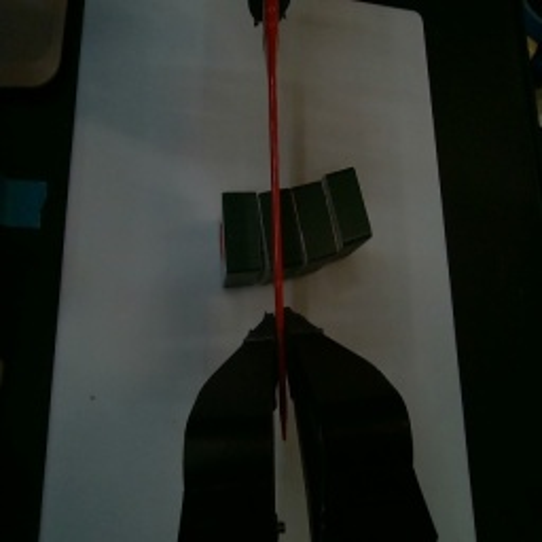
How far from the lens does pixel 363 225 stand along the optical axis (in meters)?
0.19

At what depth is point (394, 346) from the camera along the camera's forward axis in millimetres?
224

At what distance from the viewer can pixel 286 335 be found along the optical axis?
0.378 feet

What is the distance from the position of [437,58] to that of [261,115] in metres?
0.16

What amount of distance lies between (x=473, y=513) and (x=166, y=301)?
22.2 cm

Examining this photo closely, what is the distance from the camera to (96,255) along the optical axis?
21.1 centimetres

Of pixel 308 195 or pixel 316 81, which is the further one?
pixel 316 81

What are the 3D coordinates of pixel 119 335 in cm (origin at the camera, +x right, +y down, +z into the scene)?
(-9.6, 3.0, 20.4)

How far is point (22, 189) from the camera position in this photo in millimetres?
214

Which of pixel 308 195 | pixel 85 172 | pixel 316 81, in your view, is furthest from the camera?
pixel 316 81

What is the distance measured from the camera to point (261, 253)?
0.622ft

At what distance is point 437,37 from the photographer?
0.933 feet

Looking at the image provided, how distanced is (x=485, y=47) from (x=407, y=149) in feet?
0.39

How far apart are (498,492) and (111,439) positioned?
247 millimetres

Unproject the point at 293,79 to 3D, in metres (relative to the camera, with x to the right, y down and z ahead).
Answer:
(0.016, -0.114, 0.256)

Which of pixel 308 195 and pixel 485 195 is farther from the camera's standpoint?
pixel 485 195

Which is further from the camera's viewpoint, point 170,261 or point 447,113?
point 447,113

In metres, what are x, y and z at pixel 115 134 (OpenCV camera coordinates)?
(-0.111, -0.073, 0.229)

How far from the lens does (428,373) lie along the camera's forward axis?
0.731ft

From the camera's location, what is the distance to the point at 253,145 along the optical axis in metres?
0.24

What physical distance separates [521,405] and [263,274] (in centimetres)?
19.7

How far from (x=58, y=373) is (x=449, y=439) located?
0.25 m

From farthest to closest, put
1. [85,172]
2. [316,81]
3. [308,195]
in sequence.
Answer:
[316,81], [85,172], [308,195]
